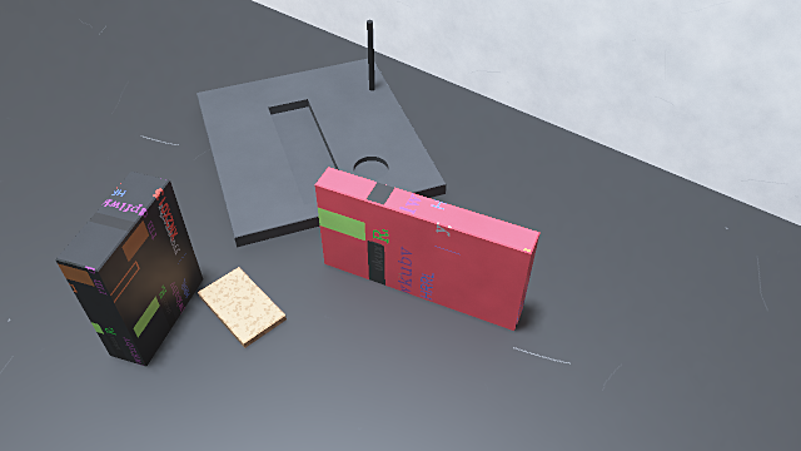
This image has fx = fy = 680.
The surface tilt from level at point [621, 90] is 90°.
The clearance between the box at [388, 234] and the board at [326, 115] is 24 mm.
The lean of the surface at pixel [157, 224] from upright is 0°.
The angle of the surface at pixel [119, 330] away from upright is 0°.
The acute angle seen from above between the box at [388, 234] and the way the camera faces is 66°.
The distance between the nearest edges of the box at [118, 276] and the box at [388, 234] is 86 mm.
